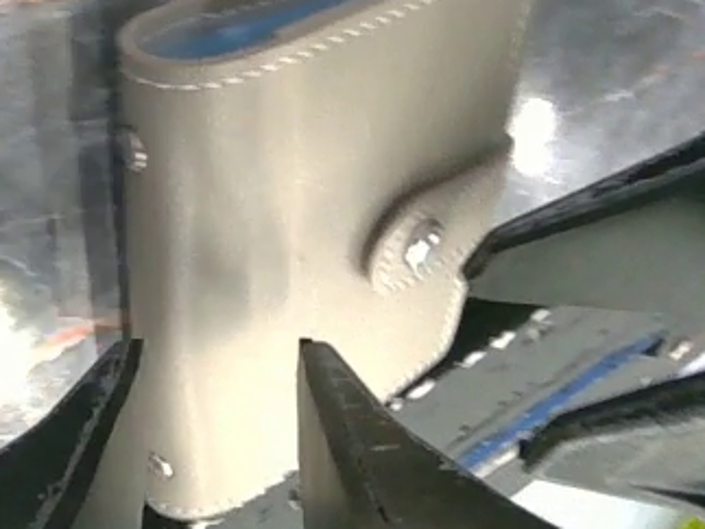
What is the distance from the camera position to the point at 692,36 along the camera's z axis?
0.831 feet

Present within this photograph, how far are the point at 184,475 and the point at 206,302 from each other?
4.7 centimetres

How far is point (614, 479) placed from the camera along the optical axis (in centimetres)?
15.4

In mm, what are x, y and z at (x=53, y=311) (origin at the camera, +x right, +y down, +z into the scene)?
(-49, 8, 151)

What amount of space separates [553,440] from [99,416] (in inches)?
2.88

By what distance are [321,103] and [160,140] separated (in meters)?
0.02

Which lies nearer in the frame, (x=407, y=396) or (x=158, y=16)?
(x=158, y=16)

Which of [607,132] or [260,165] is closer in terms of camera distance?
[260,165]

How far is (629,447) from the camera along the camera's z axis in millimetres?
145

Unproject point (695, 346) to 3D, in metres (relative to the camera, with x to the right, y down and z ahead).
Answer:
(0.138, 0.033, 0.407)

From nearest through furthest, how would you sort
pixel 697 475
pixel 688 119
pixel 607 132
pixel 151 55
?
pixel 151 55
pixel 697 475
pixel 607 132
pixel 688 119

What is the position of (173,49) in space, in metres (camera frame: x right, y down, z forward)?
(-0.024, -0.029, 0.124)

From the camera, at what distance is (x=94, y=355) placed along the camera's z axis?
165 millimetres

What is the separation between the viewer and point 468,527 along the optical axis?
79 millimetres

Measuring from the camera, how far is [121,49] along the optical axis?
0.12 m

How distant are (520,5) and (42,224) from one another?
0.282ft

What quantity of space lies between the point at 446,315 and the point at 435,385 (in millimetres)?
74

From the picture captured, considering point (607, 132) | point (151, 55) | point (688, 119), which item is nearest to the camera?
point (151, 55)

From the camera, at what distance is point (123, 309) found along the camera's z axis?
0.535ft

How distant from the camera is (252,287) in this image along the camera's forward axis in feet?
0.51

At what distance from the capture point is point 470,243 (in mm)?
193

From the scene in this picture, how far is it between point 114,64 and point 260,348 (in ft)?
0.19
